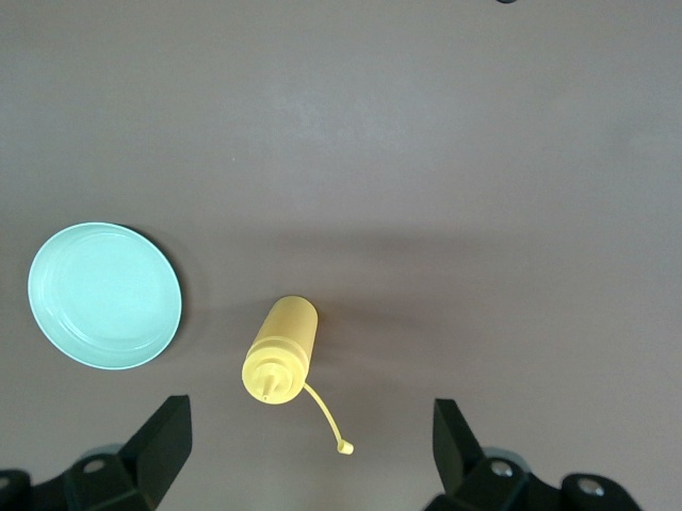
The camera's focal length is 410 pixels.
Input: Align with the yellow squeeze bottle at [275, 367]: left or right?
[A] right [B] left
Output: B
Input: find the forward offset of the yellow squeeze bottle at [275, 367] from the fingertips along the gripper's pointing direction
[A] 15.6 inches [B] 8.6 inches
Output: B
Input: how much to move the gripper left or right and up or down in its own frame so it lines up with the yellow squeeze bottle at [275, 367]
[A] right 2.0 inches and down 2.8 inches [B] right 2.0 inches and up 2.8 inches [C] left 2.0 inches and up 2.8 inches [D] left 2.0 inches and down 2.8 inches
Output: D
